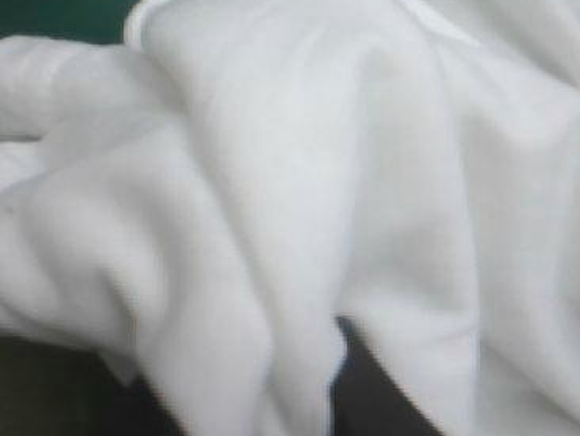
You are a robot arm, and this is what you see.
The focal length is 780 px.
The camera is separated from point [34, 424] by 0.163 m.
Seen from the camera, point [518, 241] lies at a depth of 0.138 m.
The camera sees point [560, 270] at a depth of 0.139 m.
When point [511, 281] and point [26, 278] are compared by camera distance, the farther is point [511, 281].
The photo places point [503, 419] at a depth of 0.144 m.
The vector from point [34, 424] to point [560, 270] has a length of 0.107 m.
Seen from the camera, point [528, 176] lies at a depth of 0.137 m.
